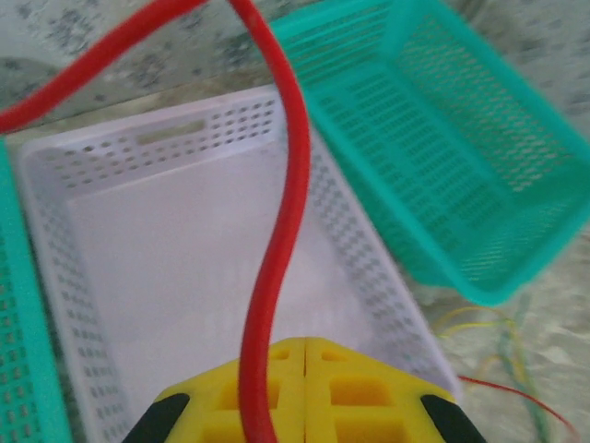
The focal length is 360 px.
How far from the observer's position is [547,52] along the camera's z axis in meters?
0.56

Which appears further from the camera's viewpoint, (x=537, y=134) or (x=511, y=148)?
(x=511, y=148)

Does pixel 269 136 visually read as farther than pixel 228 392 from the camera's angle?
Yes

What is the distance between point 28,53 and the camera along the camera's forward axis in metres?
0.32

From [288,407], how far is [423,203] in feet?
1.38

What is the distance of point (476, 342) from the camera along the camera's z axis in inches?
15.46

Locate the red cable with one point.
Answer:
(277, 231)

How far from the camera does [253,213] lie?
1.297 feet

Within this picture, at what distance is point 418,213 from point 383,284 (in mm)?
147

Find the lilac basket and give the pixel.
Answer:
(185, 231)

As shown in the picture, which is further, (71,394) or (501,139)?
(501,139)

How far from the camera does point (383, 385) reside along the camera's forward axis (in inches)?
2.67

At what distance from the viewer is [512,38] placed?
594 mm

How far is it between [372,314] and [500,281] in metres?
0.12

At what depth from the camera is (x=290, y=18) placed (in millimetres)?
385

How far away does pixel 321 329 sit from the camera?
36.2 centimetres

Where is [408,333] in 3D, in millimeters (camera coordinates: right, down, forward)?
(96, 98, 318)

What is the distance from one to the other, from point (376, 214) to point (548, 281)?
254 millimetres

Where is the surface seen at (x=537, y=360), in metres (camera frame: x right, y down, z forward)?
(0.266, 0.154, 0.399)
